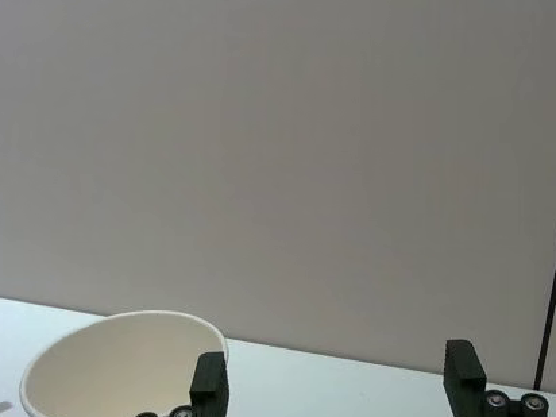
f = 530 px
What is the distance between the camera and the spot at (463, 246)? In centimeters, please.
about 36cm
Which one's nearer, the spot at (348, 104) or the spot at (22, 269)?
the spot at (348, 104)
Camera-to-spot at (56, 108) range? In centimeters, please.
about 44cm
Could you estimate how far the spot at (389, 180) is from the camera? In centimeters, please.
about 36cm
